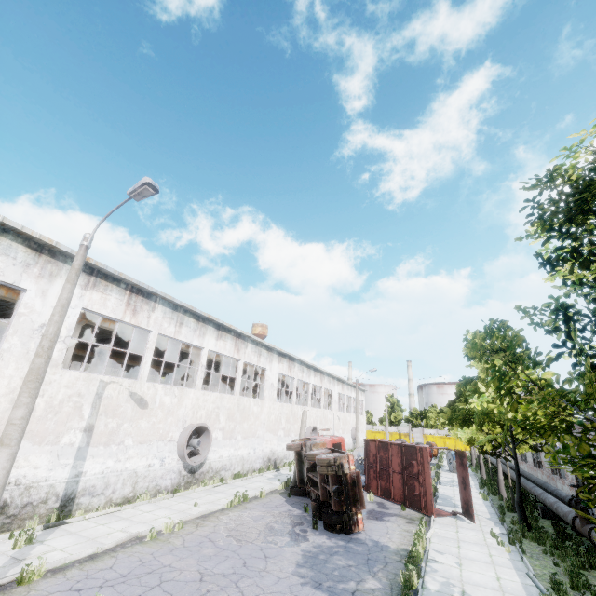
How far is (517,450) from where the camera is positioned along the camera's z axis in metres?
18.6

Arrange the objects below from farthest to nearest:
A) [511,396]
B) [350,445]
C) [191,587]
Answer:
[350,445], [191,587], [511,396]

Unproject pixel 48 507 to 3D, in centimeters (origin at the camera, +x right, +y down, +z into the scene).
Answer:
(-931, 781, 1113)

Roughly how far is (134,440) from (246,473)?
1046 centimetres

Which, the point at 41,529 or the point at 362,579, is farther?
the point at 41,529

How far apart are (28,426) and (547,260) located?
16.2 m

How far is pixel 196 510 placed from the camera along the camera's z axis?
1346 centimetres

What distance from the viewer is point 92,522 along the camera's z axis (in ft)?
37.1

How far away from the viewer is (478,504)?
18.1 meters

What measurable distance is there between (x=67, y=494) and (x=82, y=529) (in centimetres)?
181

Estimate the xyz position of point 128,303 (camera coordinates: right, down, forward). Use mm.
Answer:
(-8492, 256, 14891)

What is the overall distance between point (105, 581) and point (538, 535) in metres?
15.7

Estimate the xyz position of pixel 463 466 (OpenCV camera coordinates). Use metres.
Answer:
(8.42, 8.56, 15.18)

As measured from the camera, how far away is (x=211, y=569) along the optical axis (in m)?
8.51

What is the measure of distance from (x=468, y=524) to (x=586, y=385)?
14.6 meters

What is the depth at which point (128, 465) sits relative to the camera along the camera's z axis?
1402cm

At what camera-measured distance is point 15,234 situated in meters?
11.1

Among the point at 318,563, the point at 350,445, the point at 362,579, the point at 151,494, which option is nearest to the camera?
the point at 362,579

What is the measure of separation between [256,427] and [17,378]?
1648 centimetres

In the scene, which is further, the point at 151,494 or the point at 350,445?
the point at 350,445

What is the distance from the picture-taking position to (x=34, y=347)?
11266mm

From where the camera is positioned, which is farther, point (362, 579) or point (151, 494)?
point (151, 494)

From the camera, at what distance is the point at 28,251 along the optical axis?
11.4m
